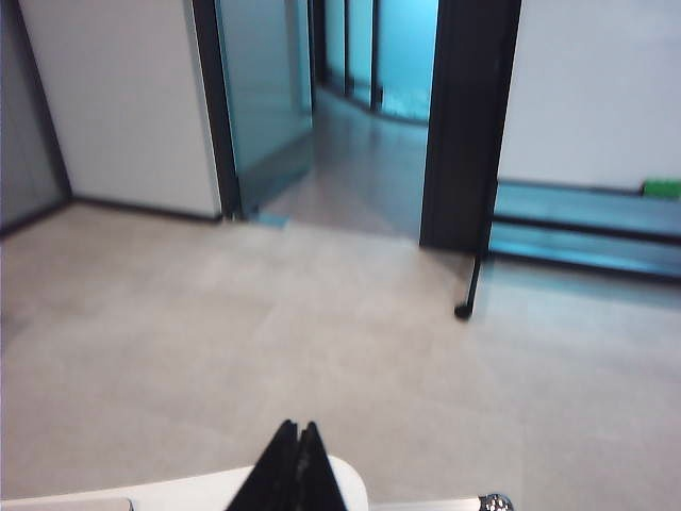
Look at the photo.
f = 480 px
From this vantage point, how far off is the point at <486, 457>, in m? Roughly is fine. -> 1.3 metres
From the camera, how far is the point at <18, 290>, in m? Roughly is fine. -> 2.0 metres
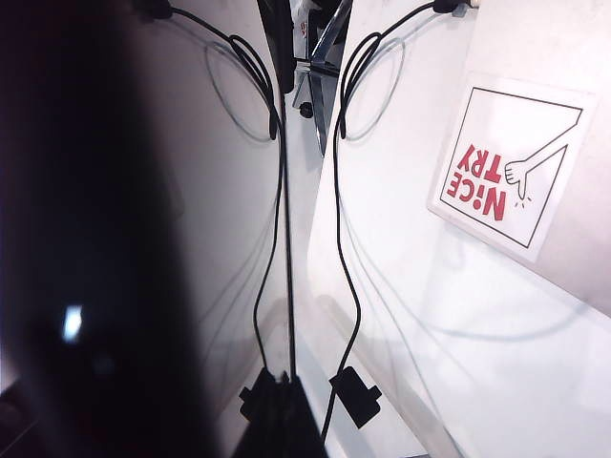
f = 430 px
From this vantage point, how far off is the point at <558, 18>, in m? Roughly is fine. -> 0.2 metres
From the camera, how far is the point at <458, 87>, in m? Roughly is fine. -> 0.3 metres
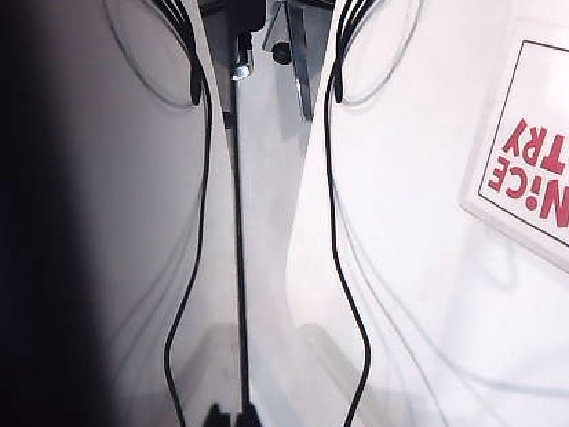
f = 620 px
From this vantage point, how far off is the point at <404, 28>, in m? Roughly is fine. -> 0.4 metres
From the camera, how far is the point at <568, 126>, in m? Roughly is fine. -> 0.3 metres
